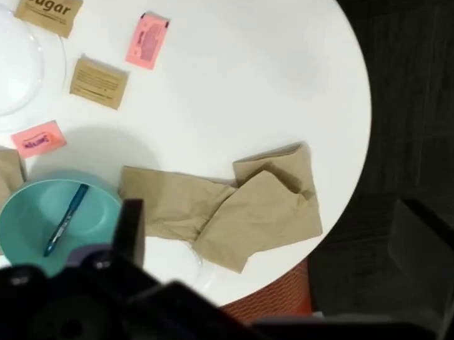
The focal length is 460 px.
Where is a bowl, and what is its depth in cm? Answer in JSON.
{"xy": [17, 213], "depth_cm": 60.5}
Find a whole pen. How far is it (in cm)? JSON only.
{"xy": [66, 220], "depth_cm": 63.5}
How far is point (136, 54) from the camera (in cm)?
54.6
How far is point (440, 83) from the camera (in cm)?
140.8
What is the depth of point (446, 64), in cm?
138.2
